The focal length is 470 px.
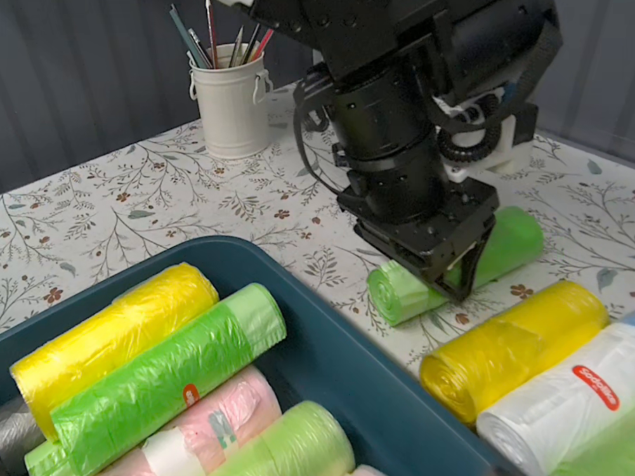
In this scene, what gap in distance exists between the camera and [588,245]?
1.540 feet

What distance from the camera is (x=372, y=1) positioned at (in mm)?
234

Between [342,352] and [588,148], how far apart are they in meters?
0.461

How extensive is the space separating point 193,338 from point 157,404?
0.139 feet

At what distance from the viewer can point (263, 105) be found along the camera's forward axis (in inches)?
24.11

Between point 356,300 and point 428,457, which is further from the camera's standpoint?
point 356,300

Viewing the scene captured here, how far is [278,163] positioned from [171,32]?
1.018ft

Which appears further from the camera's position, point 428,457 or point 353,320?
point 353,320

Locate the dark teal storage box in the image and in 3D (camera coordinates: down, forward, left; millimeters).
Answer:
[319,336], at (61, 322, 2)

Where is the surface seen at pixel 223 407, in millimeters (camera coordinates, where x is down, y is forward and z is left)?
(95, 282, 59)

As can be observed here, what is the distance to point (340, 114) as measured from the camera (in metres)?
0.284

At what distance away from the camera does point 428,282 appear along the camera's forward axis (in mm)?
339

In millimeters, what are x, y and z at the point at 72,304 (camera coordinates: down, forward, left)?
(44, 315, 176)

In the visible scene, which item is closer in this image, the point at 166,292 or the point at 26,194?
the point at 166,292

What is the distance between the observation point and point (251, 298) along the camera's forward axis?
309 millimetres

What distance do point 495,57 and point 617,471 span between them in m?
0.206

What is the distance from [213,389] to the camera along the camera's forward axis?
0.290m

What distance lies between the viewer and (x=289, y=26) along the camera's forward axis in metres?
0.234
